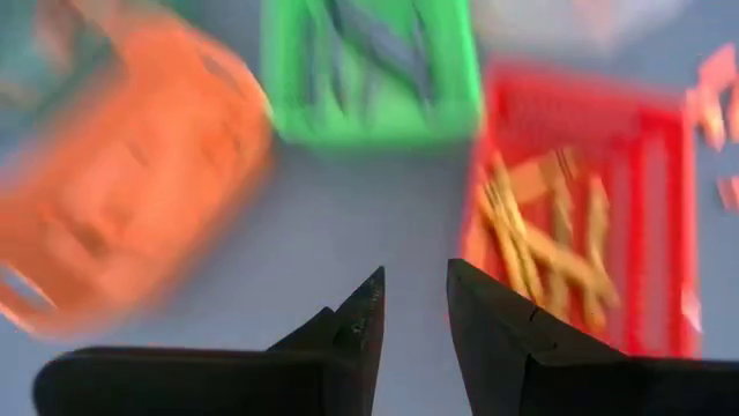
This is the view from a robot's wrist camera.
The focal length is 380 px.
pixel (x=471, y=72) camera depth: 21.3 cm
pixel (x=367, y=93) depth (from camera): 26.6 cm
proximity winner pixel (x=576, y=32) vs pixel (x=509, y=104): pixel (x=509, y=104)
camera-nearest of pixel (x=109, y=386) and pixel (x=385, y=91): pixel (x=109, y=386)
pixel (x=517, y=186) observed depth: 24.8 cm
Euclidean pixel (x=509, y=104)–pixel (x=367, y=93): 9.7 cm
